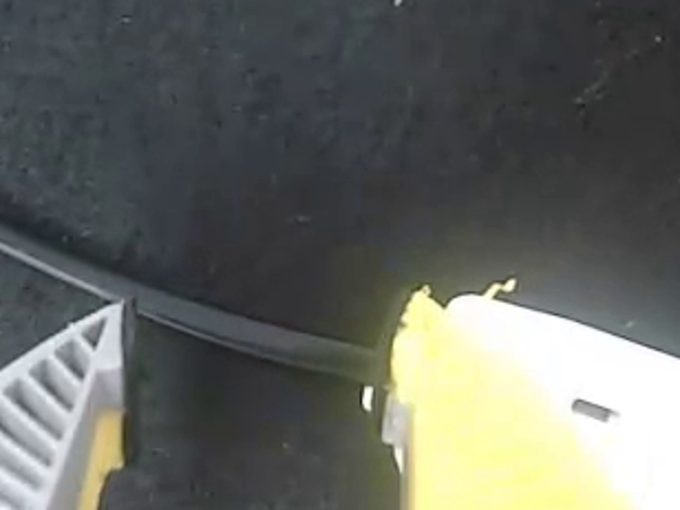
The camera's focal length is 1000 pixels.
Query: Which is closer: the surface at (82, 436), the outlet socket seen at (678, 453)?
[1] the outlet socket seen at (678, 453) [2] the surface at (82, 436)
Result: [2] the surface at (82, 436)
Query: Work out which of the surface at (493, 398) and the surface at (96, 299) is closer to the camera.
[1] the surface at (96, 299) [2] the surface at (493, 398)
Result: [2] the surface at (493, 398)
Query: How far off is the surface at (45, 312) from whoever took this picture?
[1] 5.4 in [2] 2.1 in [3] 3.3 in
Result: [1] 5.4 in
Query: I'd like to know the distance between the surface at (537, 360) and the outlet socket seen at (678, 453).
[1] 0.4 in [2] 0.8 in [3] 1.6 in [4] 0.2 in
Result: [2] 0.8 in
